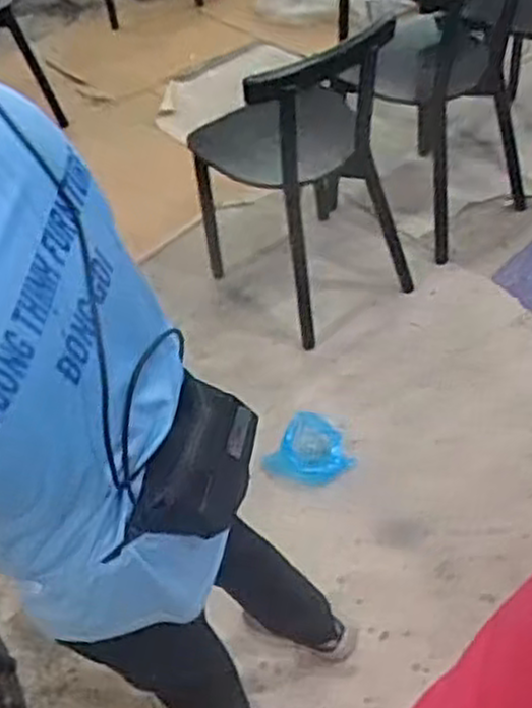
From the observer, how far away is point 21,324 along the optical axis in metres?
0.641

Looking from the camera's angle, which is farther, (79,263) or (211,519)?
(211,519)

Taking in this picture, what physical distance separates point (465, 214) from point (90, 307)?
2116 millimetres

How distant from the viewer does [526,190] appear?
2622mm

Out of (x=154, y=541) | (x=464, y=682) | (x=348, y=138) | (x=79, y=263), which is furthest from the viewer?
(x=348, y=138)

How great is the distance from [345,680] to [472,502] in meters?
0.519

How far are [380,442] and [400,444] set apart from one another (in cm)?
5.1

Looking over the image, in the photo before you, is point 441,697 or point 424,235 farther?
point 424,235

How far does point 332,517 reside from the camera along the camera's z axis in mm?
1832

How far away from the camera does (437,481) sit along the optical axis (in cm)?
185.9

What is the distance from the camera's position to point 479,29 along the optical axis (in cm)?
218.1

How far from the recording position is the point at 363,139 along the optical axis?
85.11 inches

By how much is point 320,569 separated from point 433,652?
1.032 feet

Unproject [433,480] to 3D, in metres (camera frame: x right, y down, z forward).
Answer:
(0.407, 0.308, 1.864)

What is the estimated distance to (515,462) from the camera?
1.850m

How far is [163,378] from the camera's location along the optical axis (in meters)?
0.829

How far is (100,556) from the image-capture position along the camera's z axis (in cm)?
83.2

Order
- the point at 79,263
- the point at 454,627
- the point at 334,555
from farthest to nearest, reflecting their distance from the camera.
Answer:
the point at 334,555, the point at 454,627, the point at 79,263

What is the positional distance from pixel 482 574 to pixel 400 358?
2.387ft

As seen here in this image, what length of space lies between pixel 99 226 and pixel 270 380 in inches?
56.77

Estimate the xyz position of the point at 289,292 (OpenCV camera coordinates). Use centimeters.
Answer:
(7.8, -19.2, 256.0)

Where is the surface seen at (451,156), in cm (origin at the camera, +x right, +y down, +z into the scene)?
(65.5, -68.6, 284.1)
